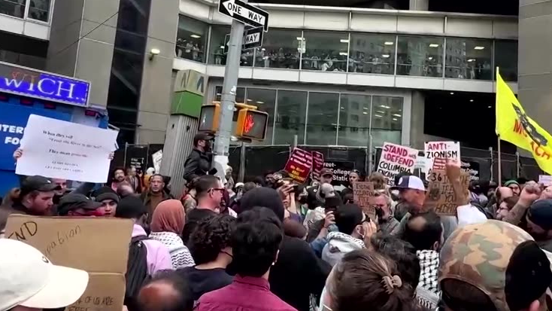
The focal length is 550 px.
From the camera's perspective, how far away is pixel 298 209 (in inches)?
378

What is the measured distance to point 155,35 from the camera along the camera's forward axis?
26.6 metres

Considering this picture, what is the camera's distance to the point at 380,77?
31.1 metres

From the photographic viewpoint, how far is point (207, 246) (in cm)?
349

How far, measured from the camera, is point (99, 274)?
7.73 ft

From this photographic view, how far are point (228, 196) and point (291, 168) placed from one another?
9.12 ft

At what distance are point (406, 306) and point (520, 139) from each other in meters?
8.48

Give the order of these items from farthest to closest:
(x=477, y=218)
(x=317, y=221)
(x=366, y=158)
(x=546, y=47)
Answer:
(x=546, y=47) > (x=366, y=158) > (x=317, y=221) > (x=477, y=218)

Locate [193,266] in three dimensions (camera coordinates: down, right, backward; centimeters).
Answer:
(71, -53, -366)

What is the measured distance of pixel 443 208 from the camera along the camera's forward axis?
519 cm

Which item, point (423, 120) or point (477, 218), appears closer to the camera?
point (477, 218)

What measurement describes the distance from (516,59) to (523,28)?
2794 millimetres

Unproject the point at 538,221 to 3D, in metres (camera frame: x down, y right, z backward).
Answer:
(0.52, 2.07, -4.25)

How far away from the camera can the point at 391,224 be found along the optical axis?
5.71 meters

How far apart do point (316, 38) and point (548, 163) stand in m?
22.5

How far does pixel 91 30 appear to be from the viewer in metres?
24.2

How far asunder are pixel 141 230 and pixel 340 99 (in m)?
27.8

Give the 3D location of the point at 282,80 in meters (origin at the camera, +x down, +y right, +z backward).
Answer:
(-4.33, 0.40, -31.36)

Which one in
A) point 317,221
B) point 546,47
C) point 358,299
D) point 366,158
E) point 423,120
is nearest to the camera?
point 358,299

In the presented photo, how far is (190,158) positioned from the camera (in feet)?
31.7

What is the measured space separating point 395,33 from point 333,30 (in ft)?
12.1

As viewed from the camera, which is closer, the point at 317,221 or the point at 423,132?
the point at 317,221
